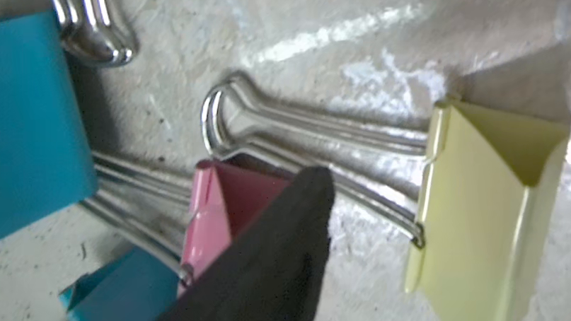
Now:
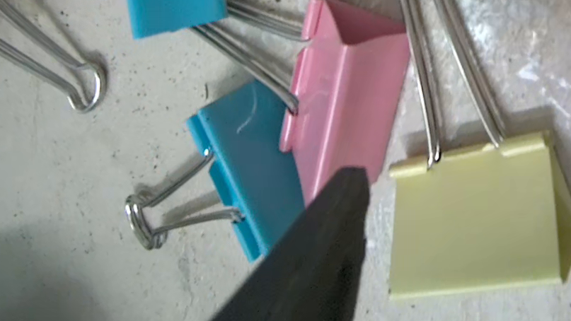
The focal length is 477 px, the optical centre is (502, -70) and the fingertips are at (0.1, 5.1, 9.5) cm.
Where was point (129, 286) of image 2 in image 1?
out of view
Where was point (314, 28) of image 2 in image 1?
[203, 199]
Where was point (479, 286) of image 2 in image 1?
out of view
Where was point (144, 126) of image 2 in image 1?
[9, 285]
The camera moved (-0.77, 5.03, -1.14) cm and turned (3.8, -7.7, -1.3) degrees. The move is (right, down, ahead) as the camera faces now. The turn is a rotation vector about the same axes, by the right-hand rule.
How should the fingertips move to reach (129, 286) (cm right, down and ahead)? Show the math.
Same point in image 1: out of view, so can't triangulate
Estimated depth ≈ 20.2 cm
Right of the camera ≈ -15.8 cm
Down from the camera ≈ 14.1 cm
Offset = (right, down, depth) - fingertips = (-15.8, 14.1, 20.2) - (0.1, 5.1, 9.5) = (-15.9, 9.0, 10.7) cm
If I closed now, would that point be between the fingertips? no
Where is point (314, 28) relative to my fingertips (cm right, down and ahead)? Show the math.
Same point in image 1: (203, 199)
Lens distortion: small
Corrected for the turn = (203, 199) rotated by (-3.8, 7.7, 1.3) degrees = (271, 215)
Disparity in y = 215 - 28 = 187 px
Pixels from centre = 215 - (-70) = 285 px
Depth = (focal length · move down - pixels from centre · move ahead) / disparity = (477 · 5.03 - 285 · (-1.14)) / 187 = (2399.31 - (-324.9)) / 187 = 2724.21 / 187 = 14.6 cm
Right of the camera ≈ -5.7 cm
Down from the camera ≈ 2.8 cm
Offset = (right, down, depth) - fingertips = (-5.7, 2.8, 14.6) - (0.1, 5.1, 9.5) = (-5.8, -2.3, 5.1) cm
If I closed now, would that point be between the fingertips? no
